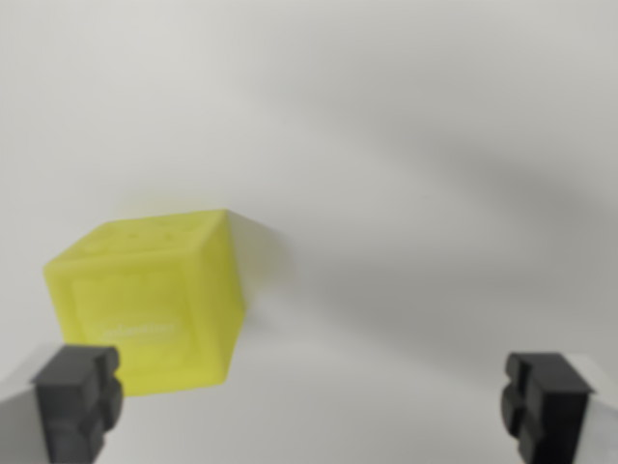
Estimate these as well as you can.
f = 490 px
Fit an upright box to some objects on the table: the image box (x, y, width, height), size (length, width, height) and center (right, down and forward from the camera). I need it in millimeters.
yellow cube: [44, 211, 200, 184], [56, 54, 53], [-59, 25, 198] mm

